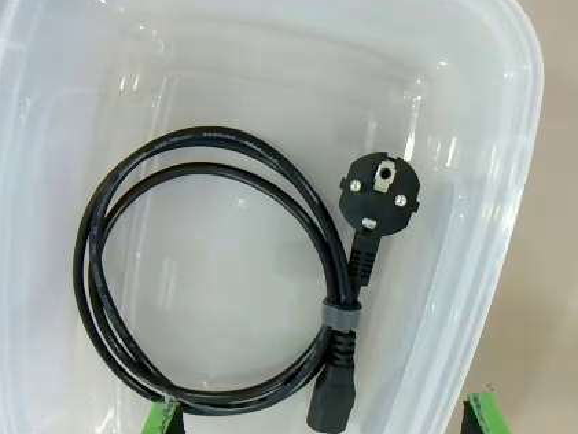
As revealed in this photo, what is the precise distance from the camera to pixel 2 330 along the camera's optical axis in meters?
0.22

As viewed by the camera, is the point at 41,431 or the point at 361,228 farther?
the point at 41,431

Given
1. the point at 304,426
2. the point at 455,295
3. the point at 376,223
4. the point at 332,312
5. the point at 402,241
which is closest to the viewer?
the point at 455,295

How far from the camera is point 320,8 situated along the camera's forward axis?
196mm

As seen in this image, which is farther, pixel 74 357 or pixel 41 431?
pixel 74 357

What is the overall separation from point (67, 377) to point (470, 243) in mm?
257

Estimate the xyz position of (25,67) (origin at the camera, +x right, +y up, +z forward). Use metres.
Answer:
(-0.116, 0.068, 0.193)

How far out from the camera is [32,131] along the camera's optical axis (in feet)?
0.69

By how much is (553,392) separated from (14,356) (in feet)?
1.04

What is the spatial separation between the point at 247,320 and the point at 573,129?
21.4cm

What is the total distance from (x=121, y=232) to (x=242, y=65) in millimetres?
115

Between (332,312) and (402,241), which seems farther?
(402,241)

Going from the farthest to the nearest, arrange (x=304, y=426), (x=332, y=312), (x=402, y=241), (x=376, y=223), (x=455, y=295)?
(x=304, y=426) > (x=402, y=241) > (x=332, y=312) > (x=376, y=223) > (x=455, y=295)

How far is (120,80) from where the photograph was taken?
25.7cm

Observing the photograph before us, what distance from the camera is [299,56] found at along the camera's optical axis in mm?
249

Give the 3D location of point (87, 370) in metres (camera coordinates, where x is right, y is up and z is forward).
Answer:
(-0.132, -0.096, 0.294)

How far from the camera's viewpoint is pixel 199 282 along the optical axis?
27.7 centimetres

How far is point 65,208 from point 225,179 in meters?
0.09

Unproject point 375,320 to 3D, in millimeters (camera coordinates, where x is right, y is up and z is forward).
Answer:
(49, -59, 276)

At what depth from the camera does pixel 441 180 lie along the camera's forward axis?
259 millimetres

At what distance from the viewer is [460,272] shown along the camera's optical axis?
158mm

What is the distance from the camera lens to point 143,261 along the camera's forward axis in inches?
10.97

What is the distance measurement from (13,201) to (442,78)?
0.705 ft
